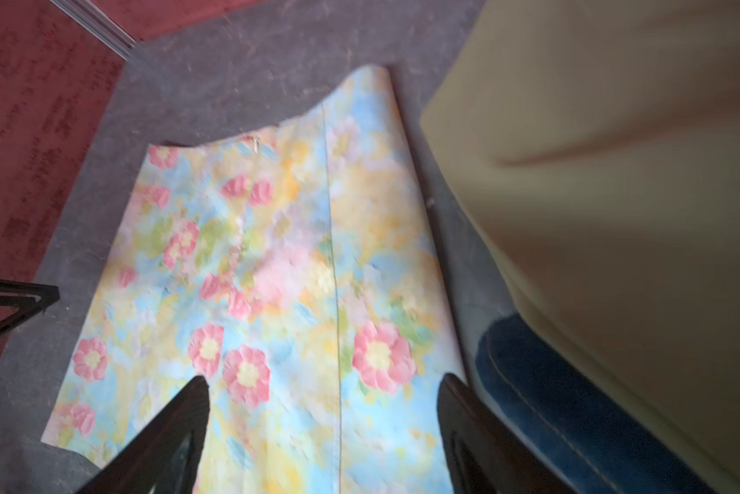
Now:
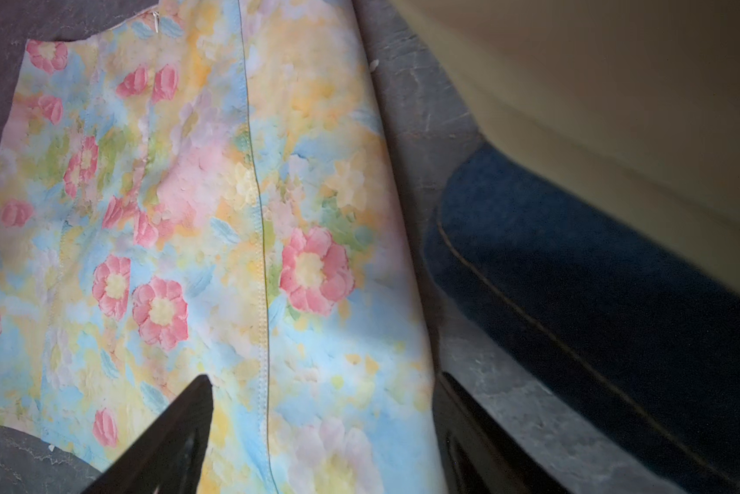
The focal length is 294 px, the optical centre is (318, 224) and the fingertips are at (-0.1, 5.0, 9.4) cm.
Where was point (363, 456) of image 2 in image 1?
out of view
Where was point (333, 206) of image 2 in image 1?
[399, 307]
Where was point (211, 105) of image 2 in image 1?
[301, 216]
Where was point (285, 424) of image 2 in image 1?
[355, 486]
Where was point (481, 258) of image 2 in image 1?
[517, 379]
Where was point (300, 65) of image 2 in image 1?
[376, 202]
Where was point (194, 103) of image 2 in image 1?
[285, 211]
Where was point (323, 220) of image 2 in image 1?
[391, 317]
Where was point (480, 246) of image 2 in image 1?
[516, 371]
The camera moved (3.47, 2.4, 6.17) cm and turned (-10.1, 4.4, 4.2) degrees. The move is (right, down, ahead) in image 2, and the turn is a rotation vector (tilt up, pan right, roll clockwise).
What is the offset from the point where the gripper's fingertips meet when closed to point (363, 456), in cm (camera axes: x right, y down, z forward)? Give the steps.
In image 1: out of view, so can't triangulate
Depth ≈ 13.6 cm
Right of the camera ≈ 2.1 cm
Down from the camera ≈ 10.0 cm
Offset = (right, down, depth) - fingertips = (2.1, 10.0, 13.6) - (-0.1, 5.0, 9.4) = (2.2, 5.0, 4.2) cm
Would the fingertips close on that exact spot? no
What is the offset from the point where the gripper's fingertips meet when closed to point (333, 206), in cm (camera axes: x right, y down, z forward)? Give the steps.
In image 1: (399, 307)
Lens distortion: small, but non-square pixels can throw off triangulation
Depth ≈ 15.3 cm
Right of the camera = (x - centre x) * depth / focal length = (333 - 318) * 15.3 / 294 = 0.8 cm
Down from the camera = (y - centre y) * depth / focal length = (206 - 224) * 15.3 / 294 = -0.9 cm
Offset = (right, down, depth) - fingertips = (0.8, -0.9, 15.3) - (-0.1, 5.0, 9.4) = (0.9, -5.9, 5.9) cm
Would the fingertips close on that exact spot? no
